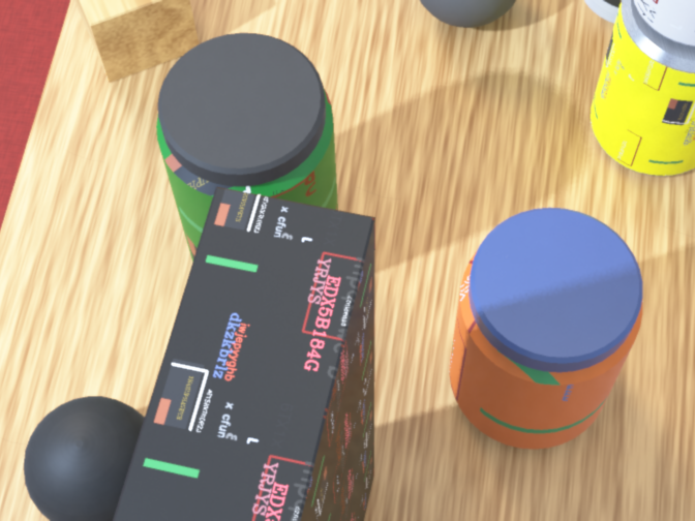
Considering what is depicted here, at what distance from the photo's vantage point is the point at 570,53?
0.764 metres

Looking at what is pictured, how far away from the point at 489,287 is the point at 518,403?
0.064m

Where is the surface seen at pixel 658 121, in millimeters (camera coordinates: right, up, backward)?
(162, 73, -674)

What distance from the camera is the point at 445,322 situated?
0.690 meters

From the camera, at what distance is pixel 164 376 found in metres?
0.377

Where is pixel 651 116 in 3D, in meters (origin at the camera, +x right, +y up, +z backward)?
(0.158, 0.075, -0.673)

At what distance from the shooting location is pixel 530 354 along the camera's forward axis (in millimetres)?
555

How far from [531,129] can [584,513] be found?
224mm

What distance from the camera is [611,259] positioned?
57.2 centimetres

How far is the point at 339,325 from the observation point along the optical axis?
383mm

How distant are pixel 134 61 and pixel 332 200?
183 millimetres

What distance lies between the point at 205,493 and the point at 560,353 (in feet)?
0.768

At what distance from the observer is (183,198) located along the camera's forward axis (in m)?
0.608

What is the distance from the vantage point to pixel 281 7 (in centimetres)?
78.2

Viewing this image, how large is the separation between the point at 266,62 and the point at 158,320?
0.173 meters

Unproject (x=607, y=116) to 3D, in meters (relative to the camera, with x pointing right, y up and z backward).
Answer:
(0.142, 0.079, -0.705)

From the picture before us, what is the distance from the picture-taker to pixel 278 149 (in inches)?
22.47

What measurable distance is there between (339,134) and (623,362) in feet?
0.769
